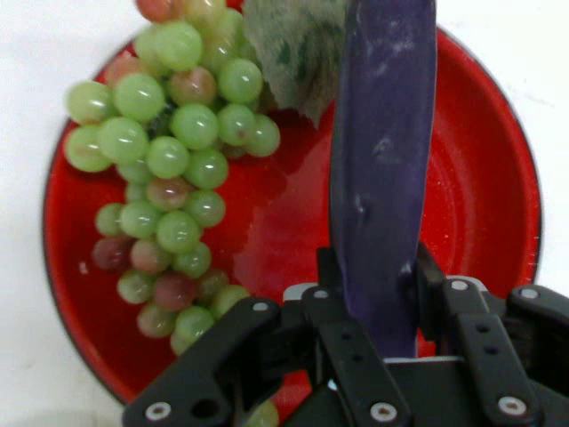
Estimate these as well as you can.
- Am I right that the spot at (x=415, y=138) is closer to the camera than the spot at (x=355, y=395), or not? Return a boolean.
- False
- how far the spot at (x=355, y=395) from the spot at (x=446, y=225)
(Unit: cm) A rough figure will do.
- Roughly 20 cm.
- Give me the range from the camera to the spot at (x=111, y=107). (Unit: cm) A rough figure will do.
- Roughly 24 cm.
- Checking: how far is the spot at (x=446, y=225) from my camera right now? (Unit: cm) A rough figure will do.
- Roughly 29 cm.
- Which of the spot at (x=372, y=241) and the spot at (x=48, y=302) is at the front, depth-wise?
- The spot at (x=372, y=241).
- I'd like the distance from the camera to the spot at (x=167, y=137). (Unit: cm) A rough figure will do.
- Roughly 23 cm.
